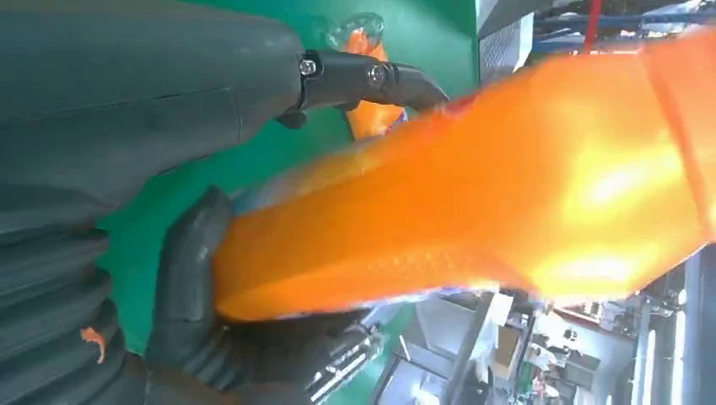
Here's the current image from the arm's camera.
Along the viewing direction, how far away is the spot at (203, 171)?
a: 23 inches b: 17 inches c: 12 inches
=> c
